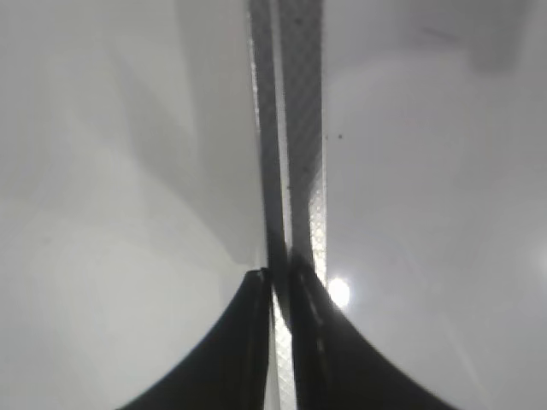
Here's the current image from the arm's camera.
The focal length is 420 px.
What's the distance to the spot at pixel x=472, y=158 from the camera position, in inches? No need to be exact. Approx. 5 in.
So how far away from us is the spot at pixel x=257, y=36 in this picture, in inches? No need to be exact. Approx. 4 in.
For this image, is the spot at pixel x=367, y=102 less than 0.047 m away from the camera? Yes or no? No.
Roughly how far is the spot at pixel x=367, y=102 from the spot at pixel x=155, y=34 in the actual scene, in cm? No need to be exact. Approx. 6 cm.
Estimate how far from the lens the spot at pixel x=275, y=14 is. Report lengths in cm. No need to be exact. Approx. 10 cm.
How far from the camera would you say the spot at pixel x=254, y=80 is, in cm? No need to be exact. Approx. 11 cm.
